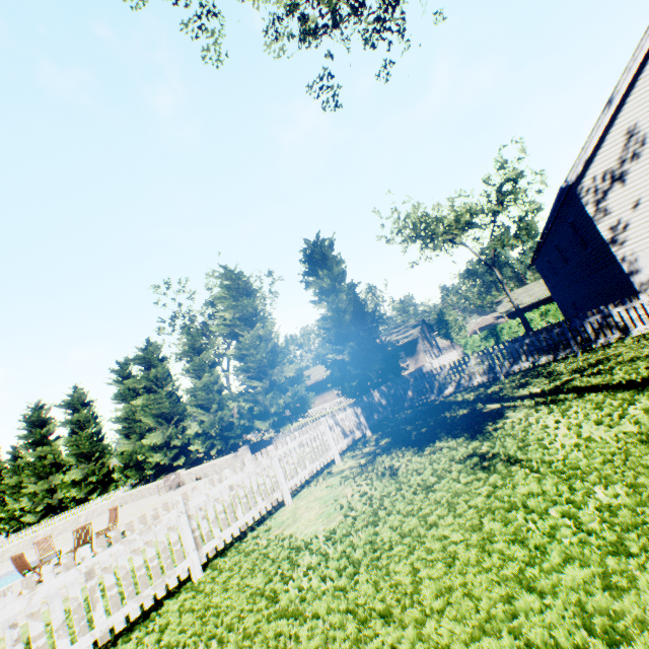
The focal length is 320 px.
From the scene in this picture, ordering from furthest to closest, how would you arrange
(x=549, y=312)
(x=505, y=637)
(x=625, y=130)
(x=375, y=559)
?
(x=549, y=312) → (x=625, y=130) → (x=375, y=559) → (x=505, y=637)

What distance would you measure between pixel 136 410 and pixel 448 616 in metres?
32.6

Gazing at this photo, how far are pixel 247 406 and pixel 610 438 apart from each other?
1852 centimetres

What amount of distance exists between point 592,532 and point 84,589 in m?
10.5

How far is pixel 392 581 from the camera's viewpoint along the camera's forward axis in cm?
350

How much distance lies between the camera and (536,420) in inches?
254

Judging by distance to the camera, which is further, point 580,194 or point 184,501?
point 580,194

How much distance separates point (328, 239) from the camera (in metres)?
20.9

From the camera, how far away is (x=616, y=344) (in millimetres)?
10797

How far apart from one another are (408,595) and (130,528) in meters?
4.33

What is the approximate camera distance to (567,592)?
246 cm

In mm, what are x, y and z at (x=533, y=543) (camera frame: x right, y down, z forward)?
(2017, 2104, 3125)

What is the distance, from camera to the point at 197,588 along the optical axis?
5.13 metres

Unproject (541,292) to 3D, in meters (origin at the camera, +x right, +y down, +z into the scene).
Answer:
(25.69, -3.79, 38.50)

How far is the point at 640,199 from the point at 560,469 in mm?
12648

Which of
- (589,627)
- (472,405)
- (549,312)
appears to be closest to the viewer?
(589,627)

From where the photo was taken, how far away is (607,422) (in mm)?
5184

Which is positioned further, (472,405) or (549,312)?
(549,312)

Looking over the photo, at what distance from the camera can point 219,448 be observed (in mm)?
23594

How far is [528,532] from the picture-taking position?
131 inches

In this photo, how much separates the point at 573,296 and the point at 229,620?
992 inches

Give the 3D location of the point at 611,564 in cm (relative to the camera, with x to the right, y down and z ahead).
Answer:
(227, 189, 256)

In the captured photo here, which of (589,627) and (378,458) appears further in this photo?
(378,458)
